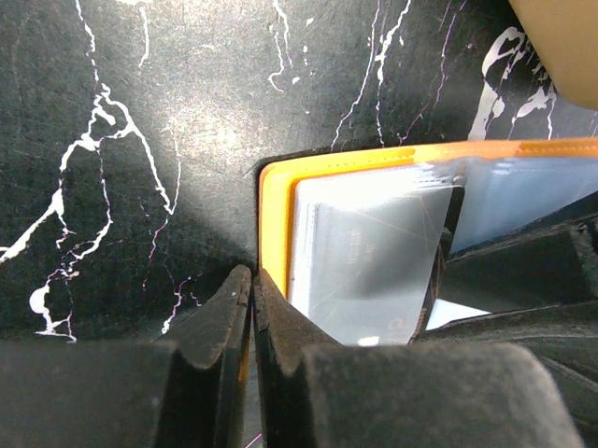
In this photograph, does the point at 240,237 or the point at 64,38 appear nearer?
the point at 64,38

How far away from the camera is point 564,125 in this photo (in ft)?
0.690

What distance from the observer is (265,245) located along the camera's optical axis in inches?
5.65

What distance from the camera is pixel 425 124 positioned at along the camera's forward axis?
6.37 inches

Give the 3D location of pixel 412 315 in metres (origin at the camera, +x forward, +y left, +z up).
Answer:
(0.187, -0.050, -0.041)

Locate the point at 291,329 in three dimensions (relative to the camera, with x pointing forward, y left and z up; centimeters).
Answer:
(8.6, 0.2, -2.3)

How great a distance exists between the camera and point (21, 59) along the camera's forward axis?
86 mm

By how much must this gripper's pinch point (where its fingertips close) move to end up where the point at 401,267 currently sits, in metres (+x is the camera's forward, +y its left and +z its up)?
(0.022, -0.060, 0.001)

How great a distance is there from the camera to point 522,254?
0.154 meters

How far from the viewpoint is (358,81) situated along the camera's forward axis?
137 millimetres

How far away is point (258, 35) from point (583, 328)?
0.117 m

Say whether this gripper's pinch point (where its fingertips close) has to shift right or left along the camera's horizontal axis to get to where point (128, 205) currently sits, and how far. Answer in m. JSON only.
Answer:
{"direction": "left", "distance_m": 0.032}

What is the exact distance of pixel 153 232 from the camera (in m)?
0.123

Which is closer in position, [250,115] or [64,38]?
[64,38]

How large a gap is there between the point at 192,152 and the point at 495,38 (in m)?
0.124

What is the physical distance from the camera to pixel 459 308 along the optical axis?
0.176m

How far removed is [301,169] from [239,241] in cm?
3.3

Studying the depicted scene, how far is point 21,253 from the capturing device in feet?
0.343

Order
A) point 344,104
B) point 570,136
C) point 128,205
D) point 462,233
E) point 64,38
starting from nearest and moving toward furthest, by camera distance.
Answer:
point 64,38
point 128,205
point 344,104
point 462,233
point 570,136

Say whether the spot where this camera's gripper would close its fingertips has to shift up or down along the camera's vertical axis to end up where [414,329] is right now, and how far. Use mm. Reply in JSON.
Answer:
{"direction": "down", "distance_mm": 30}

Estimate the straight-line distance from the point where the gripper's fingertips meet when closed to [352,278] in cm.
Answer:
4.2

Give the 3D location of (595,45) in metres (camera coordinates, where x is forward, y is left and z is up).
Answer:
(0.142, -0.096, 0.058)

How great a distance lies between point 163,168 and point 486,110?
0.445 feet

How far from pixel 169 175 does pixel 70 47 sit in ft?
0.136

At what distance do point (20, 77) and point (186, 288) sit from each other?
0.081 metres

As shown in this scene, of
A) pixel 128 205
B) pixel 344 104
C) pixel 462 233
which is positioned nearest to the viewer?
pixel 128 205
